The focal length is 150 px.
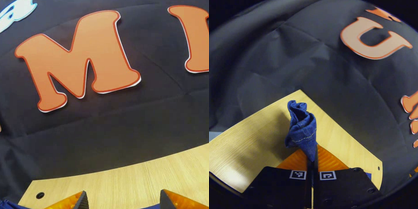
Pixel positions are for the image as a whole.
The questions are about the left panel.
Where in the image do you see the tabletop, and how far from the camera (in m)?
[191, 177], 0.394 m

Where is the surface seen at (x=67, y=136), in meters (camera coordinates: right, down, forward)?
(-0.147, 0.135, 0.538)

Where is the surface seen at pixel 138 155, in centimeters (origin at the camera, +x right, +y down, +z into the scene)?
(14.5, 24.4, 57.0)

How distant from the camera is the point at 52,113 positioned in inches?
19.69

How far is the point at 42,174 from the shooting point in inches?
25.51

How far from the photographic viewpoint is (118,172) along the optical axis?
0.585 meters

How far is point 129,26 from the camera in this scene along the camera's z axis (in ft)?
1.252

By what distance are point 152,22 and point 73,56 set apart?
0.268 m

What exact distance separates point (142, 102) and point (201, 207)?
41.2 centimetres

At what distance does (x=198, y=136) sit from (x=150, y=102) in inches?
12.14

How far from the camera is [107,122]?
503mm

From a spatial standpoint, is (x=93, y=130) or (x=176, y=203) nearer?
(x=176, y=203)

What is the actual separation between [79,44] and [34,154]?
560mm

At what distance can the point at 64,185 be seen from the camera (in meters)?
0.598

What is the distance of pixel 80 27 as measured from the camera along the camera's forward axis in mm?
391

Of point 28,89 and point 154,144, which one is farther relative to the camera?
point 154,144

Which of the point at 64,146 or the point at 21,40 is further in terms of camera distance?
the point at 64,146

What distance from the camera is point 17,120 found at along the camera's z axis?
20.77 inches
